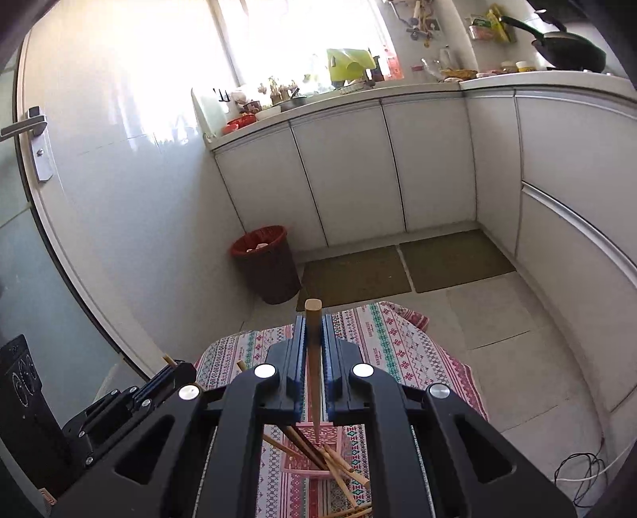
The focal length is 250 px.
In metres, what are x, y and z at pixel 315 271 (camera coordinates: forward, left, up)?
(1.271, -0.004, -0.042)

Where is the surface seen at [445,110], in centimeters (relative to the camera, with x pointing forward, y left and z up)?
(80.5, -57.1, 66.6)

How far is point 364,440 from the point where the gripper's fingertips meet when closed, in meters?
0.318

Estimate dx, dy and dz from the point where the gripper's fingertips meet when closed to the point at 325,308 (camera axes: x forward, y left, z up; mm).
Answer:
(886, -45, -150)

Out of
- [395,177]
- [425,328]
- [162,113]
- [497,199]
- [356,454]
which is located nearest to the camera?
[356,454]

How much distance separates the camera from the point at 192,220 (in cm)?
84.9

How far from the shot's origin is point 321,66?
1.220 metres

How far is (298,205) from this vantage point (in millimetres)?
1145

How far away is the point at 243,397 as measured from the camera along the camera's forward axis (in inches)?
2.41

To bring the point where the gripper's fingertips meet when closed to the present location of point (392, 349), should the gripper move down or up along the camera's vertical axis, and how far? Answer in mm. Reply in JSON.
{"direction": "down", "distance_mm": 136}

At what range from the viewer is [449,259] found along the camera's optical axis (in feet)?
3.320

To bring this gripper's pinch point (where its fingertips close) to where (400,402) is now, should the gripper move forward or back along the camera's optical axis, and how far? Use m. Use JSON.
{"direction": "back", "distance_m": 0.072}

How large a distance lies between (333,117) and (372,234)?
59.3 centimetres

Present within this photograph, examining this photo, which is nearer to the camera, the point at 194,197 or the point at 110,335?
the point at 110,335

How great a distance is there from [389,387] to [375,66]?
1.504m

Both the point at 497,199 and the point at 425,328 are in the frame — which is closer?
the point at 425,328

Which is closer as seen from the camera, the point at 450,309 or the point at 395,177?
the point at 450,309

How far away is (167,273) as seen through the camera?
26.80 inches

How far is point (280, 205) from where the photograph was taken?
3.787 ft

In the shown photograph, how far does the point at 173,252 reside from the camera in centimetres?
72.2

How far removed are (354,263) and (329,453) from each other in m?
1.033

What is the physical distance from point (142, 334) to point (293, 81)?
1.626 metres

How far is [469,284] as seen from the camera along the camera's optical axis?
848mm

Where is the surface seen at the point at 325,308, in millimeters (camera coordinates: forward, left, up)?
(1015, -46, -188)

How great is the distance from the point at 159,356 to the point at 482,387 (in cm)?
85.4

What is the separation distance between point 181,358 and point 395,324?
2.079 ft

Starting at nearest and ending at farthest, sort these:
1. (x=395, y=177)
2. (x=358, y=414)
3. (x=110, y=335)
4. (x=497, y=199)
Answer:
(x=358, y=414) < (x=110, y=335) < (x=497, y=199) < (x=395, y=177)
